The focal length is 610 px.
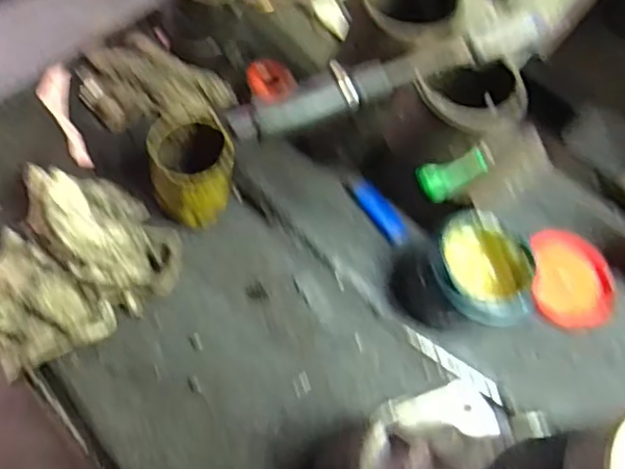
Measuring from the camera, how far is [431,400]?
1.587 ft

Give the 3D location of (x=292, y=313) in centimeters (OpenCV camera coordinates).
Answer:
(-2.6, 7.8, 64.2)

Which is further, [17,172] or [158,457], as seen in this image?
[17,172]

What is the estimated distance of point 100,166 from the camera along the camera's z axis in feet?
2.14

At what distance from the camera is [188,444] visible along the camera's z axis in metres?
0.57

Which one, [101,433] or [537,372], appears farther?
[537,372]

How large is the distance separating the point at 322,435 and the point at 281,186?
260 millimetres

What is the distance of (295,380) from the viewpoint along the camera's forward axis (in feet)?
2.03

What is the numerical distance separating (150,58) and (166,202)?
0.18 meters

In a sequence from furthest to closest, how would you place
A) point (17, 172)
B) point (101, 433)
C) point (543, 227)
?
1. point (543, 227)
2. point (17, 172)
3. point (101, 433)

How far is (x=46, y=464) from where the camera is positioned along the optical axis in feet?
4.29

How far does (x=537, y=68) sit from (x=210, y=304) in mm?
877

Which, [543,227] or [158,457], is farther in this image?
[543,227]

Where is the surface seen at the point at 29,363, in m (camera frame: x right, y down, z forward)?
(-0.279, 0.127, 0.572)

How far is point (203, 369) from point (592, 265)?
42.4cm

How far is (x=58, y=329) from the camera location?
570mm

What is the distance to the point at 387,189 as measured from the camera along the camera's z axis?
0.70m

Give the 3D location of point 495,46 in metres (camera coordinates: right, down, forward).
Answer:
(0.138, -0.151, 0.503)

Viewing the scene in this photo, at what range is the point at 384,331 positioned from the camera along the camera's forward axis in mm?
655

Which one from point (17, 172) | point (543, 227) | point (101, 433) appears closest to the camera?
point (101, 433)

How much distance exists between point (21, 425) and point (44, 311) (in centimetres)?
92.3

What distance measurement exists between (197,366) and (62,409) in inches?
5.39

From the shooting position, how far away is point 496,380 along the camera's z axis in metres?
0.66
